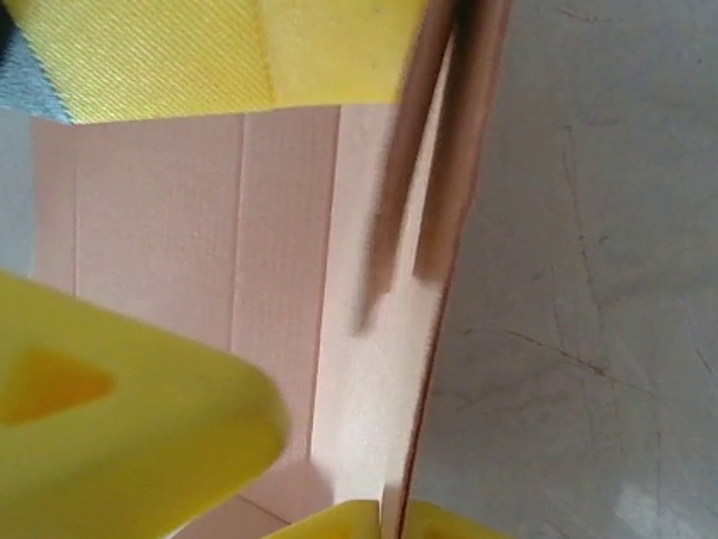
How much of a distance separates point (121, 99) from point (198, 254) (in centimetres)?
15.0

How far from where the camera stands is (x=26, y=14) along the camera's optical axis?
89mm

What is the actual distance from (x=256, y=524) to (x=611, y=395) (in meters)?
0.142

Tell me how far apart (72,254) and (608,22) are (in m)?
0.243

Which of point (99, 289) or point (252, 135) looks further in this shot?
point (99, 289)

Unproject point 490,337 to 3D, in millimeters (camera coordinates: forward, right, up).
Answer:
(175, 35, -18)

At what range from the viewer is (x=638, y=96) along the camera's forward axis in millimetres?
144

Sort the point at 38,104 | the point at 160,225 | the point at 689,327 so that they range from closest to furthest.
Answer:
1. the point at 38,104
2. the point at 689,327
3. the point at 160,225

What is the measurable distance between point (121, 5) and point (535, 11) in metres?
0.105

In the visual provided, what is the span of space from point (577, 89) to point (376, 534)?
113 millimetres

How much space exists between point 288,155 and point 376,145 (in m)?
0.035

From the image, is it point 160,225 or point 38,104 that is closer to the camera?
point 38,104

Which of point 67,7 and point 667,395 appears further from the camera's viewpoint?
point 667,395

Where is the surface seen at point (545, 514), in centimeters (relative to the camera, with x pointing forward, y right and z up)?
(17.2, 4.9, -6.4)

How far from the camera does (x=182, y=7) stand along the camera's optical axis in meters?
0.079

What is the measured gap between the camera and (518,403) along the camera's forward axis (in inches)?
6.80

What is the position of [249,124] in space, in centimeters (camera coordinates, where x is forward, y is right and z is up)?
(21.8, -3.5, 4.7)

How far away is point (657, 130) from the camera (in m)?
0.142

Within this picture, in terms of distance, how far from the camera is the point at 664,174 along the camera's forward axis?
5.62 inches

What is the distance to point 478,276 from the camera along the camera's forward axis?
0.174 metres

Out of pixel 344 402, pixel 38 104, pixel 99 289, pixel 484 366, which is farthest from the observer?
pixel 99 289

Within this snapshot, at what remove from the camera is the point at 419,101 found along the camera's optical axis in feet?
0.257

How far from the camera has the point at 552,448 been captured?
168mm
